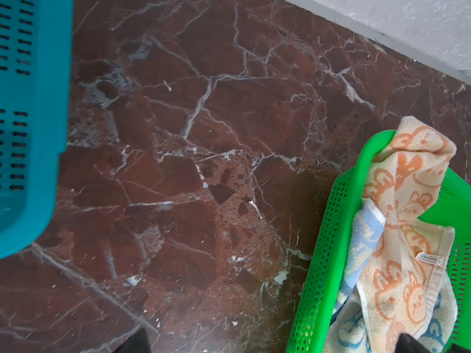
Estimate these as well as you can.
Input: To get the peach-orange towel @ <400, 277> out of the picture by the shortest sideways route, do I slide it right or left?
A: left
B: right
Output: B
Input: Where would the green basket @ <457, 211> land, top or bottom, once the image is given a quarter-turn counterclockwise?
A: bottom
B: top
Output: B
